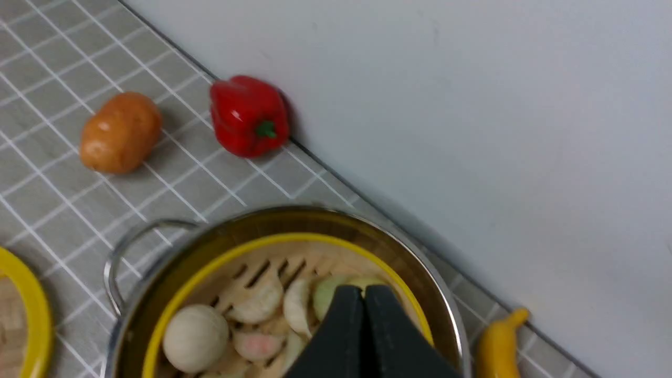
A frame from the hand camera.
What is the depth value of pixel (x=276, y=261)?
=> From the look of it, pixel (x=276, y=261) is 0.420 m from the camera.
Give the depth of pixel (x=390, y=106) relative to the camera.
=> The distance between the camera and pixel (x=390, y=106) comes out to 0.432 m.
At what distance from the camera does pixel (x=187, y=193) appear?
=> The z-distance from the camera to pixel (x=187, y=193) is 0.507 m.
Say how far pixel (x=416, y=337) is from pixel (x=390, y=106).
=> The distance of pixel (x=416, y=337) from pixel (x=390, y=106) is about 0.360 m.
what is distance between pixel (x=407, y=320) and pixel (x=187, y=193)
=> Measured point to point, pixel (x=407, y=320) and pixel (x=187, y=193) are 0.450 m apart.
